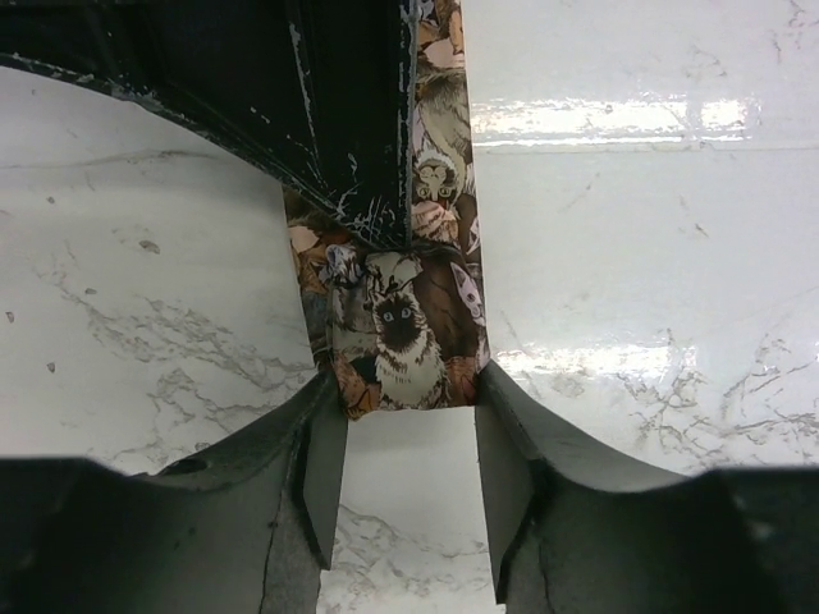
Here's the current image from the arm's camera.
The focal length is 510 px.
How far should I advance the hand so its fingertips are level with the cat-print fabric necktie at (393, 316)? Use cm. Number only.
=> 0.7
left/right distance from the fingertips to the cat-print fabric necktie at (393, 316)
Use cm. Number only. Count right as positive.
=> -0.5
